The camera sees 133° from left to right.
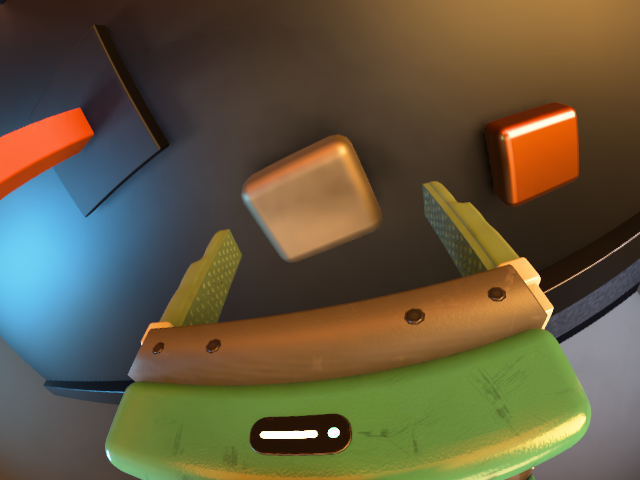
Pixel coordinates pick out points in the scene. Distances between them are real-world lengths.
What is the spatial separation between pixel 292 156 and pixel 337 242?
0.063 meters

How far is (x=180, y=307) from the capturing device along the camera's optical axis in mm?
102

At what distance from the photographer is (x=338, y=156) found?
0.151 meters

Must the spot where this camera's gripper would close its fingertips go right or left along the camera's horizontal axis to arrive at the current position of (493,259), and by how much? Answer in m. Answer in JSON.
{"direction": "right", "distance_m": 0.054}

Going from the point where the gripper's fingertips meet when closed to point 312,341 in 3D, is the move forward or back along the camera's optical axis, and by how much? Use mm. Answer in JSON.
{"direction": "back", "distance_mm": 93}

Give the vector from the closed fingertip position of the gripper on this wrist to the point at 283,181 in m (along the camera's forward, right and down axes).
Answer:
(0.007, -0.025, -0.024)

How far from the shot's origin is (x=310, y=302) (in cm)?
25.7

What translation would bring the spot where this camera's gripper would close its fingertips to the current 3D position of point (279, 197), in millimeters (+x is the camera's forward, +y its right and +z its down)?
(12, -28, -15)

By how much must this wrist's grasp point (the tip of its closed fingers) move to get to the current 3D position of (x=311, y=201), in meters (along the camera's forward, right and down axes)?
(0.013, -0.008, -0.013)

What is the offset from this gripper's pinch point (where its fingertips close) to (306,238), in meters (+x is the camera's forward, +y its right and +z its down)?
(0.028, -0.012, 0.009)

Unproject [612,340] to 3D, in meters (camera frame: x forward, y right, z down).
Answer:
(1.501, 2.929, 1.007)

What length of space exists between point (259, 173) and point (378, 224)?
0.084m

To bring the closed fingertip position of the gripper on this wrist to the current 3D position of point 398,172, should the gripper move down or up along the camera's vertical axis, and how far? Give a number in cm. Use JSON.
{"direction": "up", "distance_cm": 3.7}

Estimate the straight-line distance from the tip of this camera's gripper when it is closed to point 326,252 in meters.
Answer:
0.076

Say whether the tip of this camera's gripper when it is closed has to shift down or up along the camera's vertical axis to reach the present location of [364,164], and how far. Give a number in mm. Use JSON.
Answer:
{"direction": "up", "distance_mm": 42}

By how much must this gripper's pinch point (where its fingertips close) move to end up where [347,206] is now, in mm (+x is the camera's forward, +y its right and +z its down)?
(15, 13, -10)

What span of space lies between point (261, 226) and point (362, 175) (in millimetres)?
73

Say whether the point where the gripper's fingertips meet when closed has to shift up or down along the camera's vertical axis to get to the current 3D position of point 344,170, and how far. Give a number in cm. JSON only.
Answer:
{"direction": "up", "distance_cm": 2.9}

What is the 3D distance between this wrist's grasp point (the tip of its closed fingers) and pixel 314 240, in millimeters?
31

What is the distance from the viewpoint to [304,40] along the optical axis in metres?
0.139
